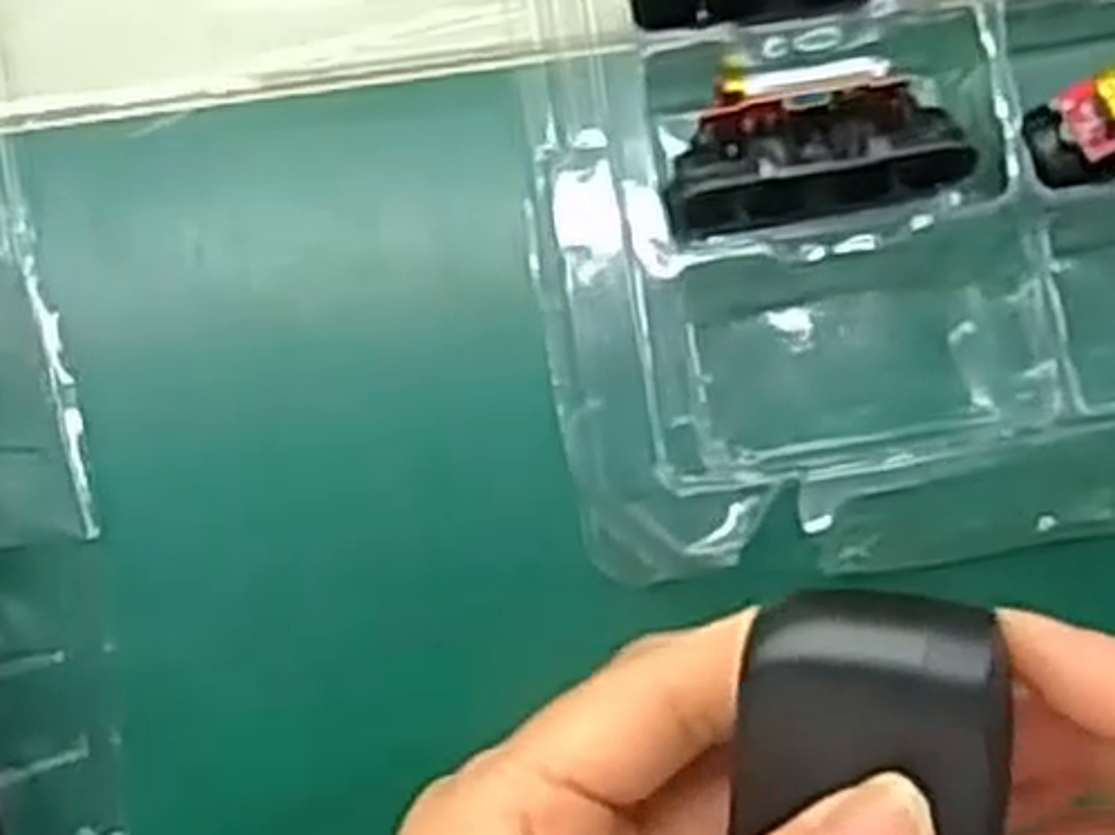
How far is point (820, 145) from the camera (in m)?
0.310
